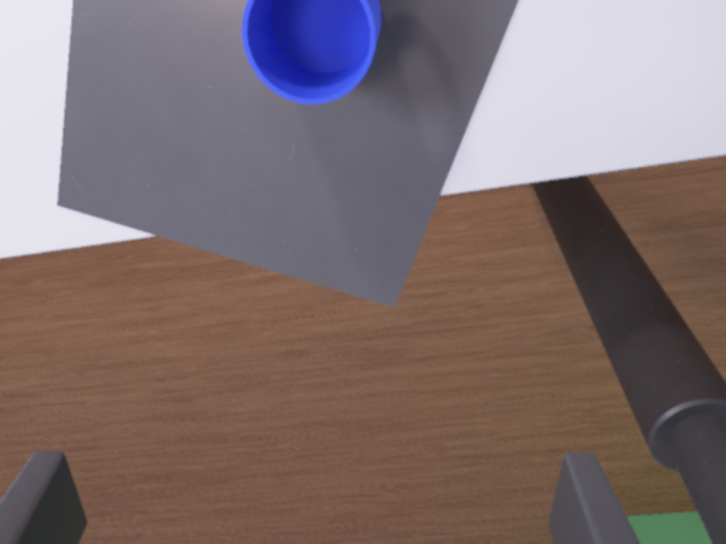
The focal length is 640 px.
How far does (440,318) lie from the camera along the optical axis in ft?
4.875

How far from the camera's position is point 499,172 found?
0.493 meters

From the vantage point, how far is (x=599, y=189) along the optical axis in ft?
4.292

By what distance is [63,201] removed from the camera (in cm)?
52.9

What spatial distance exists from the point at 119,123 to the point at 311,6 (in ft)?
0.574

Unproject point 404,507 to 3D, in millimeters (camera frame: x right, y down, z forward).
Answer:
(118, 665, 1801)

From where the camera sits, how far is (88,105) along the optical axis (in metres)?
0.488

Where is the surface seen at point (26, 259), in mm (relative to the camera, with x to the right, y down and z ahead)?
(-781, -28, 1485)

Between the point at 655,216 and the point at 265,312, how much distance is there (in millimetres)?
883

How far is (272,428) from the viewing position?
168.9 centimetres

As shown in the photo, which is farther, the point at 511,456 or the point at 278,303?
the point at 511,456

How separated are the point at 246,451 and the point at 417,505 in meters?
0.502

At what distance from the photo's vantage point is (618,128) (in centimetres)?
47.1

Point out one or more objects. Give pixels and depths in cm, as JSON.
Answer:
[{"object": "mug", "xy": [311, 46], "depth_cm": 45.1}]

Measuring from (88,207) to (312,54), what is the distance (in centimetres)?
22.9

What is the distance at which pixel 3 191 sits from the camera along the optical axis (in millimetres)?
530

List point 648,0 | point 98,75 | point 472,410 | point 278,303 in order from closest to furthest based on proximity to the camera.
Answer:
point 648,0, point 98,75, point 278,303, point 472,410

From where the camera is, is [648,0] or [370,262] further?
[370,262]
